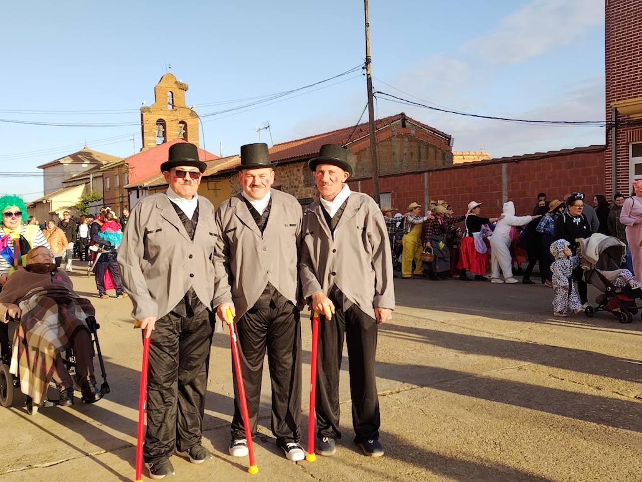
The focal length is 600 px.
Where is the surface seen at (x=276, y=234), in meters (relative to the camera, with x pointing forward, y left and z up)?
(3.87, 0.29, 0.05)

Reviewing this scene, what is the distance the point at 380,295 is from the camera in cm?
391

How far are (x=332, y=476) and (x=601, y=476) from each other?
154 centimetres

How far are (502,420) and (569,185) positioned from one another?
1342 centimetres

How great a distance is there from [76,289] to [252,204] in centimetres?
1129

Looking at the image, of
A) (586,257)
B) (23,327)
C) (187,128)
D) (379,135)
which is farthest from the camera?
(187,128)

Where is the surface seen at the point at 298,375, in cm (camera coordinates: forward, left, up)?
(399, 15, -90)

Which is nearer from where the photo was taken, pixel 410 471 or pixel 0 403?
pixel 410 471

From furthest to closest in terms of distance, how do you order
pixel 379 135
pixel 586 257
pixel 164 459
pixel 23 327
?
1. pixel 379 135
2. pixel 586 257
3. pixel 23 327
4. pixel 164 459

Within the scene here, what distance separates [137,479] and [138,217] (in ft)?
5.15

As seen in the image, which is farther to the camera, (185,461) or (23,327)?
(23,327)

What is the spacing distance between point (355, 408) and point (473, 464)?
0.79m

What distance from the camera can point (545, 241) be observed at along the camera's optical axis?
40.0 ft

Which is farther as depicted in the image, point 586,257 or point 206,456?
point 586,257

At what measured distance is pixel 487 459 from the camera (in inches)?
149

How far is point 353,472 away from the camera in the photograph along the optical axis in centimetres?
361

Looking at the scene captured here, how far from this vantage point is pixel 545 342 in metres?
7.11

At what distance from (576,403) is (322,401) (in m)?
2.25

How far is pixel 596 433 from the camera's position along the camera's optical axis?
422 centimetres

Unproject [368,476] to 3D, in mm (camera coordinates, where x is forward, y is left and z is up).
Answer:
(3553, -277, -1390)

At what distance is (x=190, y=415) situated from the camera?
381 cm

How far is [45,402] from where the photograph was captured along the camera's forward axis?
4704 mm

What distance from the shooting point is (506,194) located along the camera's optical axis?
702 inches
